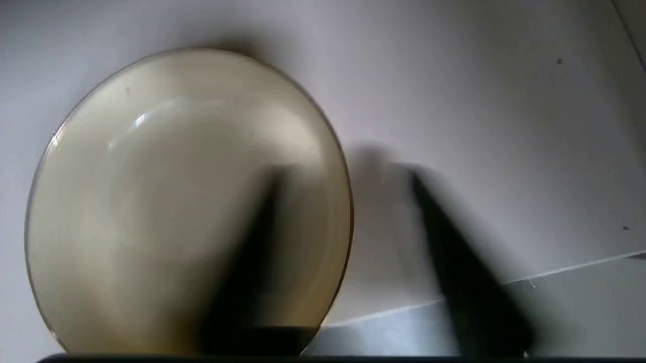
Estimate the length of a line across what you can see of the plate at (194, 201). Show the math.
Real size: about 12.5 cm
Opposite edges: (29, 201), (351, 201)
Size in pixels = 351 - 29 = 322 px
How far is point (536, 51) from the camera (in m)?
0.147
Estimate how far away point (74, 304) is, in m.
0.127
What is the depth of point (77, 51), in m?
0.179
